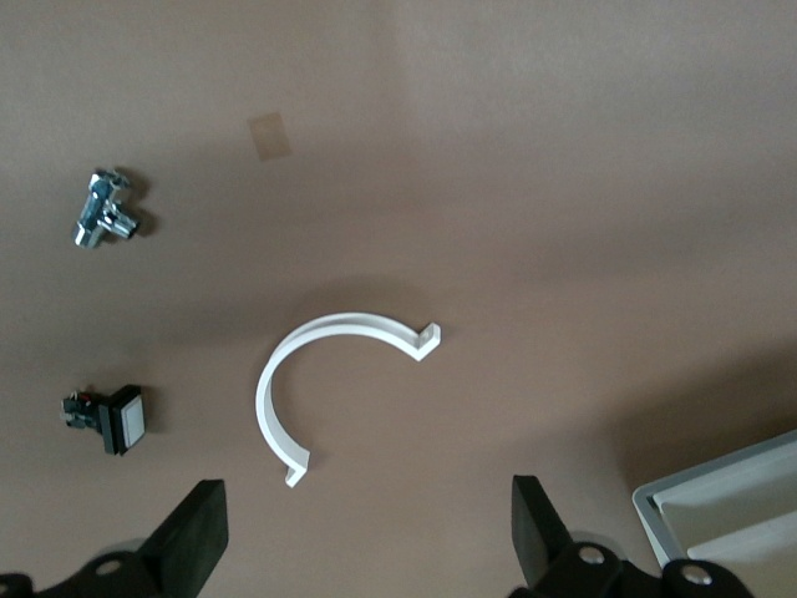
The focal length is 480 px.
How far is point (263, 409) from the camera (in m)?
0.403
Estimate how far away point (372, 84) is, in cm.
32.8
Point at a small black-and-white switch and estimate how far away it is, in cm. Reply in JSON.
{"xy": [111, 417], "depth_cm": 38.9}
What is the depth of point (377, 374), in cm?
41.6
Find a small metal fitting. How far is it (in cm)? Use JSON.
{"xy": [103, 216], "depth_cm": 33.9}
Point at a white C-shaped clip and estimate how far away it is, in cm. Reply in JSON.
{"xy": [285, 351], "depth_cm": 38.3}
